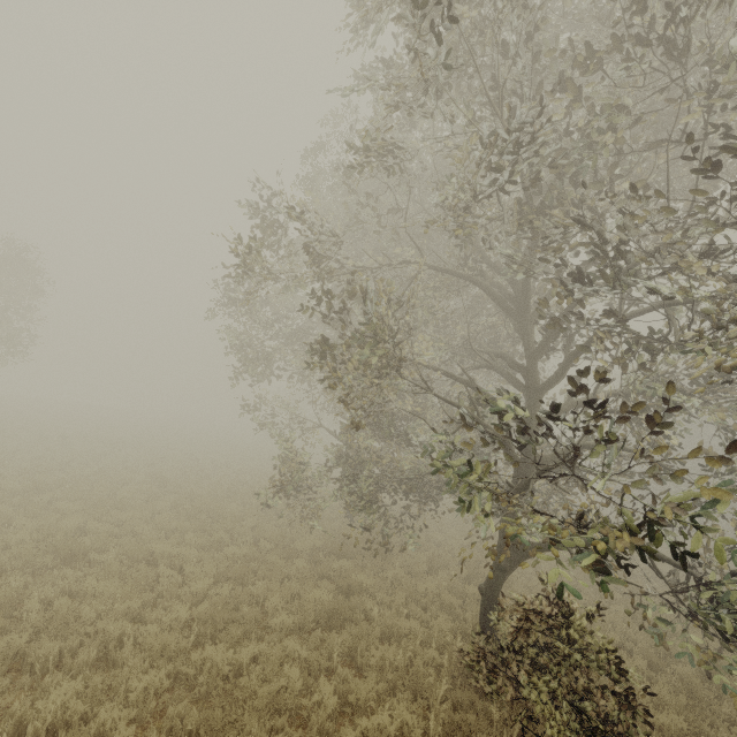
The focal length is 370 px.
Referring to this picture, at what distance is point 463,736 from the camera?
5.64 meters

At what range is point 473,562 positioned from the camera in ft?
42.7

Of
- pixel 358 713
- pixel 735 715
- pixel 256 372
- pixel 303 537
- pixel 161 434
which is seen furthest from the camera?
pixel 161 434

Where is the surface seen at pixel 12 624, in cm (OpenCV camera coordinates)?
(-619, 445, 640)

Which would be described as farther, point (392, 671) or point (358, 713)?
point (392, 671)

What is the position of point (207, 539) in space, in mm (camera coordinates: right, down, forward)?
(-4972, 5293, 11406)

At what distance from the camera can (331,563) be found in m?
11.2

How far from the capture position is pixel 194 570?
912 centimetres

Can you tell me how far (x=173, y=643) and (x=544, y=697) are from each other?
5701 millimetres

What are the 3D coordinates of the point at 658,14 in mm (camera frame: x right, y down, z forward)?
(5219, -6381, 6641)

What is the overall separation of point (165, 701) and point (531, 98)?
11564mm

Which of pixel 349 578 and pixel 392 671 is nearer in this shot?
pixel 392 671

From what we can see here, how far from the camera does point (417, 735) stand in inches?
210

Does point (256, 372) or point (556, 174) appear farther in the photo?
point (256, 372)

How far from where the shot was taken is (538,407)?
28.9ft

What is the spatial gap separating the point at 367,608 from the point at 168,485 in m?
11.4

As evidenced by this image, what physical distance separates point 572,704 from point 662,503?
3782mm

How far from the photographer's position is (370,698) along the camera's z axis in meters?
5.84

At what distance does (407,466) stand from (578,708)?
7.07 m

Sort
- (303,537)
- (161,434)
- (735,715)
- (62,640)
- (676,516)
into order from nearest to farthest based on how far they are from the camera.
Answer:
(676,516)
(62,640)
(735,715)
(303,537)
(161,434)

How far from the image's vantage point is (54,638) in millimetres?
6441

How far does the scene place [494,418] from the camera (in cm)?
1254
